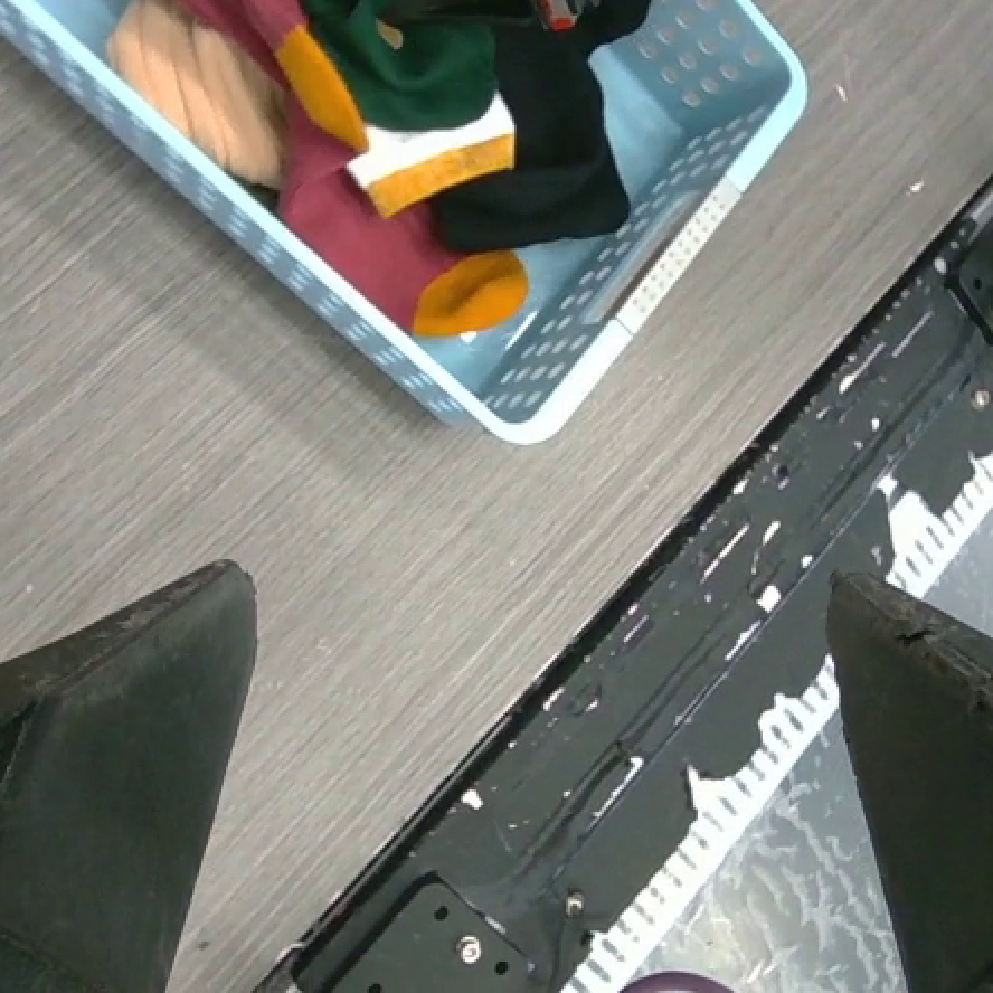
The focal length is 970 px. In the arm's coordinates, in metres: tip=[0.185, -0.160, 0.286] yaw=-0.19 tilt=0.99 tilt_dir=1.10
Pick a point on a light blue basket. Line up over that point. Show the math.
Light blue basket: pixel (703, 77)
Spot straight below the gripper: (294, 540)
Error right in the image: about 0.167 m
Error up in the image: about 0.204 m
Image right, in the arm's axes = (cos(yaw), sin(yaw)) = (cos(-0.19), sin(-0.19)) = (0.982, -0.189)
Image up, in the arm's axes = (-sin(yaw), cos(yaw)) = (0.189, 0.982)
Move = error right * image right + error up * image up = 0.167 * (0.982, -0.189) + 0.204 * (0.189, 0.982) = (0.203, 0.169) m
New position = tip + move = (0.185, -0.160) + (0.203, 0.169) = (0.388, 0.009) m
Length of the move = sqrt(0.203^2 + 0.169^2) = 0.264 m
Already lined up (within 0.02 m)? 0.264 >= 0.02, so no
